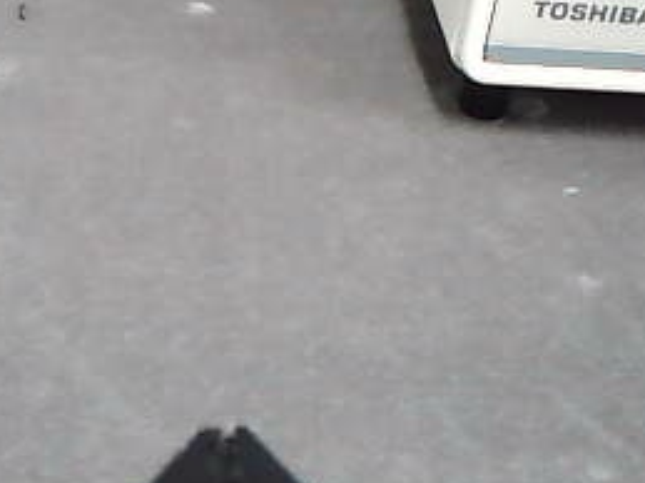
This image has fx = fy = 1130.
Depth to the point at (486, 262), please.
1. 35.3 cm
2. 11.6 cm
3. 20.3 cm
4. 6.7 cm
1
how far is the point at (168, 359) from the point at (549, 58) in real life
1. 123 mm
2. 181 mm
2
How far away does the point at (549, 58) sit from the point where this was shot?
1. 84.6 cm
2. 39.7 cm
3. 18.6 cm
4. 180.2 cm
2
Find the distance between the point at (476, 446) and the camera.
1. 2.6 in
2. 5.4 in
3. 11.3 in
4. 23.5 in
3
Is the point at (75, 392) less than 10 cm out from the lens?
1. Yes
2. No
2
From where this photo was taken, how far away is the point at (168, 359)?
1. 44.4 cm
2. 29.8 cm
2
